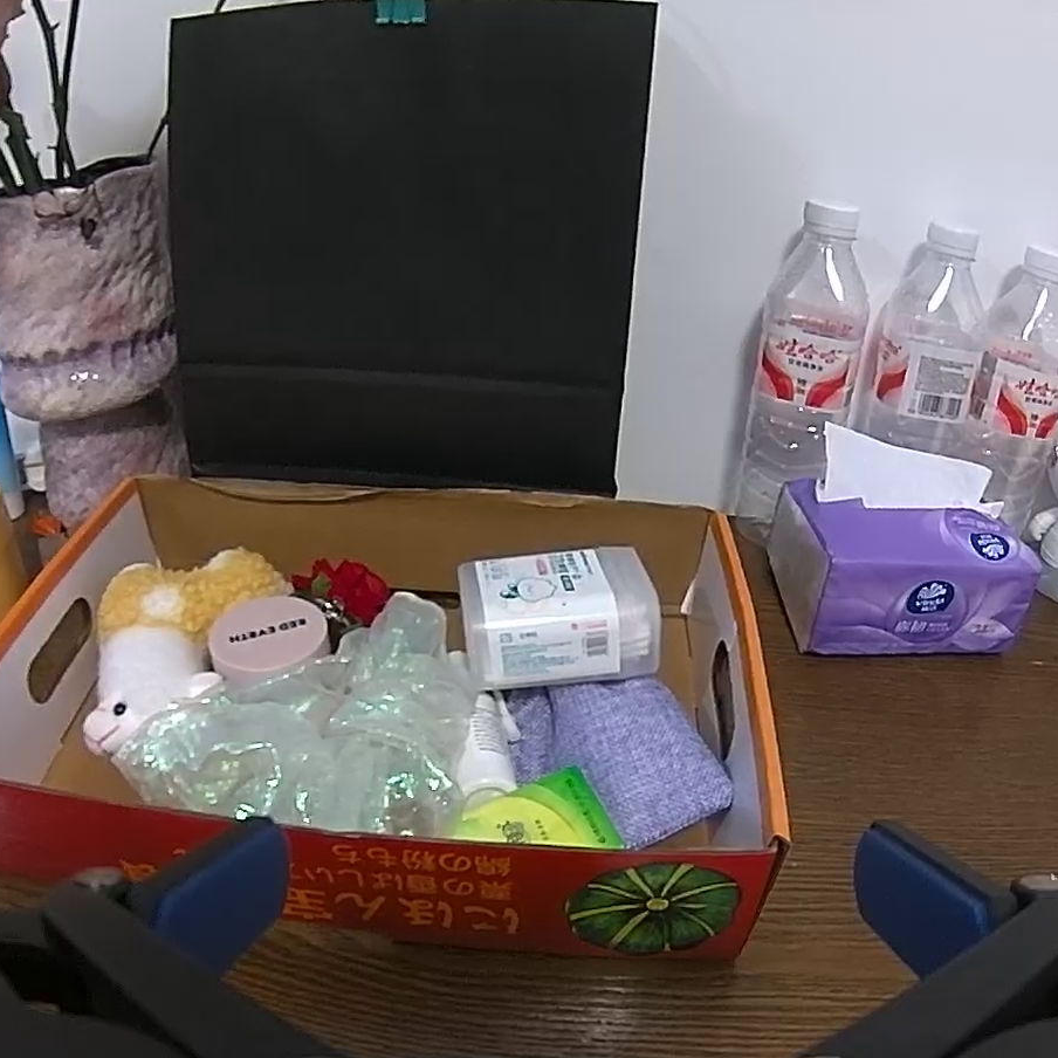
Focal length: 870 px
Prompt: Suppose the green packet at (x=557, y=812) stays put and the purple tissue pack is blown toward it. Would the purple tissue pack drift to the right in the photo?
Response: no

Prompt: If someone viewed this photo upside down, would the plush alpaca look higher than the green packet at (x=557, y=812) to them?
Response: no

Prompt: If this photo were flipped vertically, top to bottom, would the purple tissue pack be on the left or right side of the green packet at (x=557, y=812)?
Response: right

Prompt: Imagine wiping the image blank with a sideways stroke beginning at the left border. Does the plush alpaca vanish ahead of the centre point?
Response: yes

Prompt: Which of the purple tissue pack or the green packet at (x=557, y=812) sits with a smaller gap to the image's lower border?
Response: the green packet

